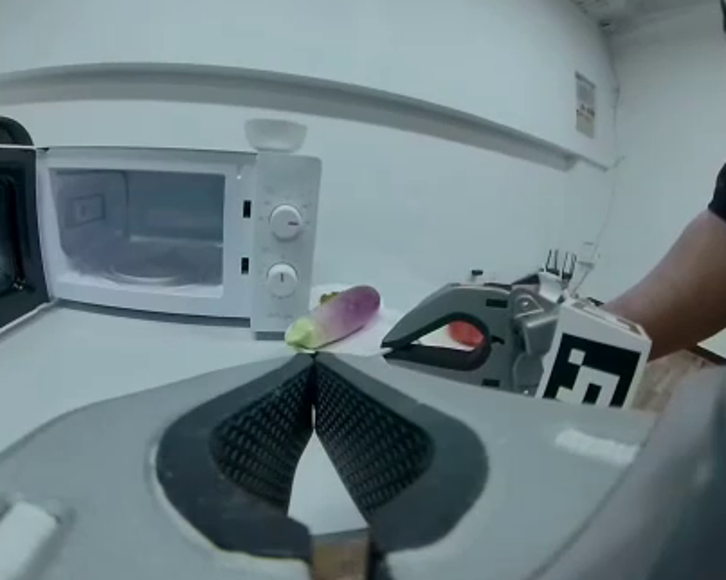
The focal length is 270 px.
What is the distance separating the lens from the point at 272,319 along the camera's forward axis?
1.220 feet

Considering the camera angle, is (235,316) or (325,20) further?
(325,20)

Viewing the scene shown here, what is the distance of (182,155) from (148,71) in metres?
1.320

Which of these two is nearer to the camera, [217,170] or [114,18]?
[217,170]

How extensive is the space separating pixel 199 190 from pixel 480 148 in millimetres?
1848

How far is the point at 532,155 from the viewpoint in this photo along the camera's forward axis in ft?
6.234

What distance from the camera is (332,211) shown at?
150.2cm

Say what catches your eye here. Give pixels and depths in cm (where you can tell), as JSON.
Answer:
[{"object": "eggplant", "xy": [343, 312]}, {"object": "open microwave", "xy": [177, 238], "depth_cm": 53.8}]

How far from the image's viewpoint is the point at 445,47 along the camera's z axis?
47.46 inches

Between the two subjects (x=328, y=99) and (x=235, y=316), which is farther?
(x=328, y=99)

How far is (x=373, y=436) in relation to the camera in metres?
0.079

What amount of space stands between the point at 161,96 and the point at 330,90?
3.025ft

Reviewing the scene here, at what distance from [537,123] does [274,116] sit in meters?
1.916

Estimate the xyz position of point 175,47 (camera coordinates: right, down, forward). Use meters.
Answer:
(-0.858, -1.096, 0.747)

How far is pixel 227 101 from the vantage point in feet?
3.437

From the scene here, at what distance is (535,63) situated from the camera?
4.844ft

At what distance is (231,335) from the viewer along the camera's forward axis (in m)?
0.378

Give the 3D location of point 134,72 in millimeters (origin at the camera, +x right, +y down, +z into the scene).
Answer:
(-1143, -1041, 778)
